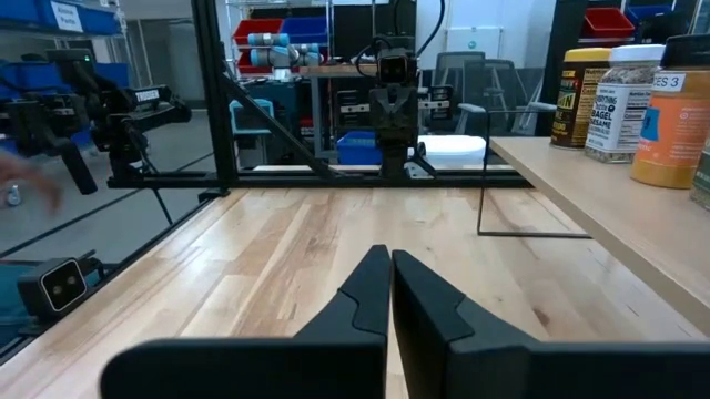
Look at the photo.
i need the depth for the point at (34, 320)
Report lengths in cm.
36.5cm
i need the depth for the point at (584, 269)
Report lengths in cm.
44.5cm
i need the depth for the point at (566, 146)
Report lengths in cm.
41.8cm
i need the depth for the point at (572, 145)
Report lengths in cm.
41.3cm
